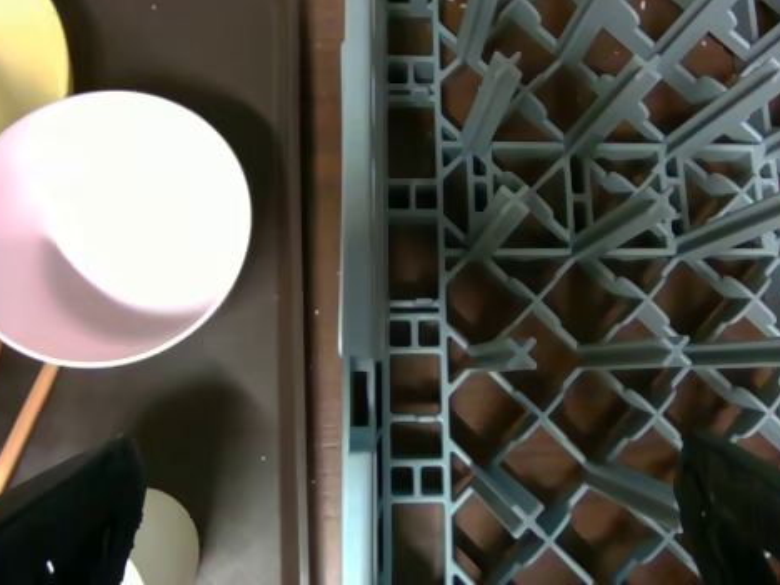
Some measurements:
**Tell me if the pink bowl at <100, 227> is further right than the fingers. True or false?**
false

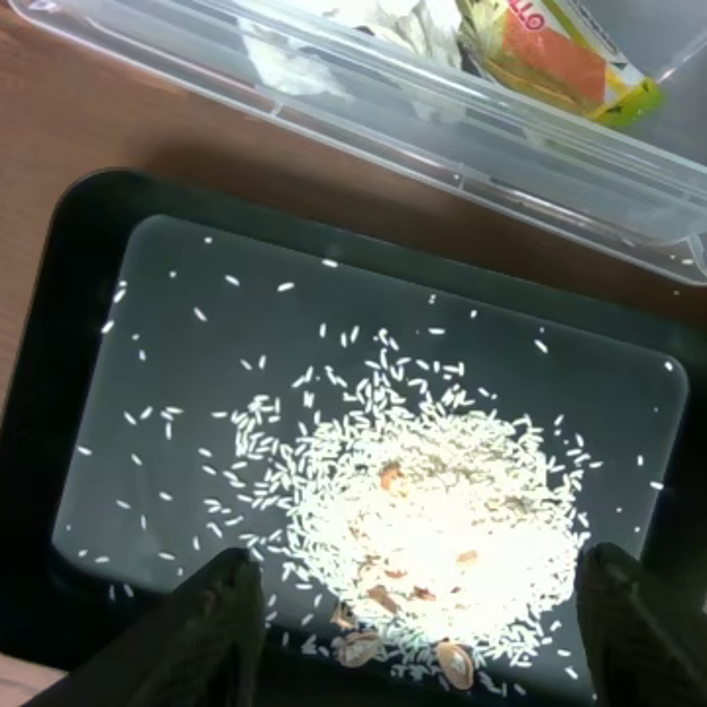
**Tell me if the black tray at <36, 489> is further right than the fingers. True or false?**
false

